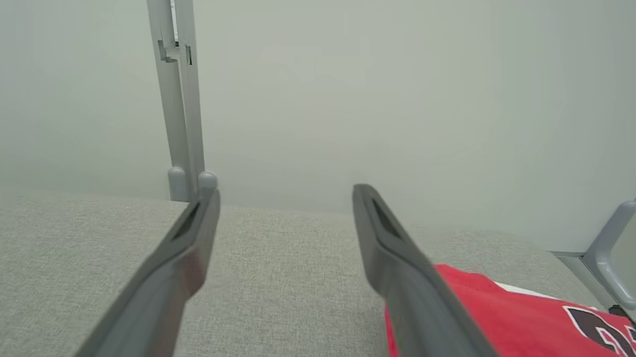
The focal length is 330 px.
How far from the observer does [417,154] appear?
700 millimetres

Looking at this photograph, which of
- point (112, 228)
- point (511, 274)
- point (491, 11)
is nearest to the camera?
point (112, 228)

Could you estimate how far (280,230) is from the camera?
15.28 inches

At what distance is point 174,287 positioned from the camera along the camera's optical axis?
0.239 ft

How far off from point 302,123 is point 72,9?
459 mm

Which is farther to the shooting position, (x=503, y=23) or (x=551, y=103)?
(x=551, y=103)

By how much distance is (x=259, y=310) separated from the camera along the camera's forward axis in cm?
28.9

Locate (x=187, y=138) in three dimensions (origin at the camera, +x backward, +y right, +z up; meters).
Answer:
(-0.659, -0.268, 0.082)

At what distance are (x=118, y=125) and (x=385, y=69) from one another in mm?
537

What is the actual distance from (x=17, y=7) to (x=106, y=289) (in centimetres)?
58.1

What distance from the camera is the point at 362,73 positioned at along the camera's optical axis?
60.2cm

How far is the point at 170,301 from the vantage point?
6.9 cm

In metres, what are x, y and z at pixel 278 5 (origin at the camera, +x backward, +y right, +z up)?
(-0.531, -0.064, 0.282)

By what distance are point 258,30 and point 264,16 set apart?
0.079 ft

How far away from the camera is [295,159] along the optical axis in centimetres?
69.0

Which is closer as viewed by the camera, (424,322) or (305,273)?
(424,322)

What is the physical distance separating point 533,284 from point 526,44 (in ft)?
1.39

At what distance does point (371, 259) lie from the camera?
0.09 metres

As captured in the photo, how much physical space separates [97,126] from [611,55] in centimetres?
97.3

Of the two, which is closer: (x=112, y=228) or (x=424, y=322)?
(x=424, y=322)

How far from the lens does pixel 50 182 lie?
27.63 inches

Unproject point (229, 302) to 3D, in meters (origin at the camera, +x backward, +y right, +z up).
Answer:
(-0.289, -0.078, -0.109)

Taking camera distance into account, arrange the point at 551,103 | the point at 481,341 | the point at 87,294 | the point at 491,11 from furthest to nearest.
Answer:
the point at 551,103 → the point at 491,11 → the point at 87,294 → the point at 481,341
